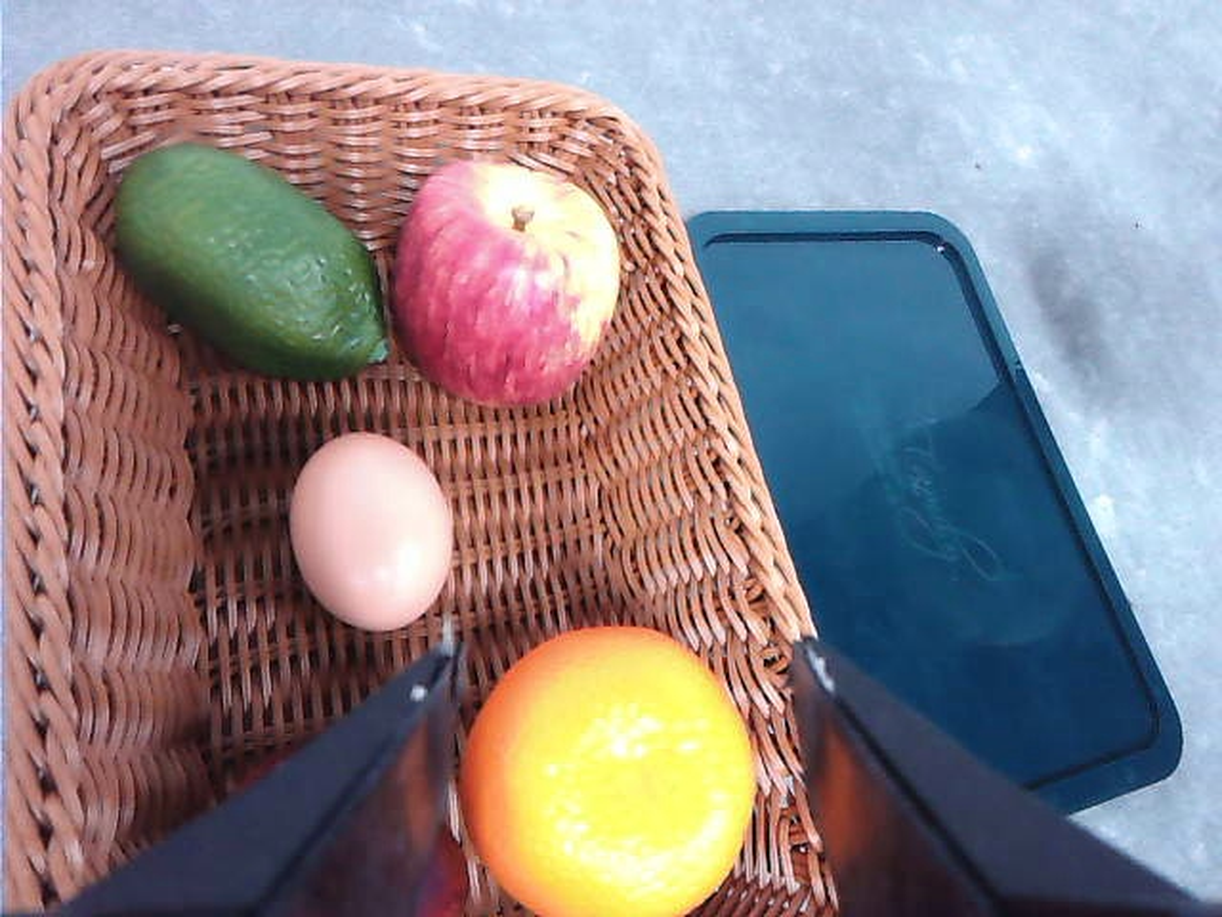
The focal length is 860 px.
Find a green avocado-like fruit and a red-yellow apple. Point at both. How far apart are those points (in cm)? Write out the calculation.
Green avocado-like fruit: at (249, 256), depth ≈ 24.6 cm
Red-yellow apple: at (506, 277), depth ≈ 25.1 cm
Gap in the image plane ≈ 7.2 cm
Depth gap = 25.1 − 24.6 = 0.5 cm
Distance = √(gap in the image plane² + depth gap²) = √(7.2² + 0.5²) = 7.2 cm
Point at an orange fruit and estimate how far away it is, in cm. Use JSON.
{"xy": [608, 774], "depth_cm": 21.2}
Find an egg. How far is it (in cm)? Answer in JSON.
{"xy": [369, 532], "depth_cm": 23.8}
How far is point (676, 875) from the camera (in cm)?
21.1
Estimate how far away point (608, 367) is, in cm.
31.4
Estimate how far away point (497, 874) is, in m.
0.216
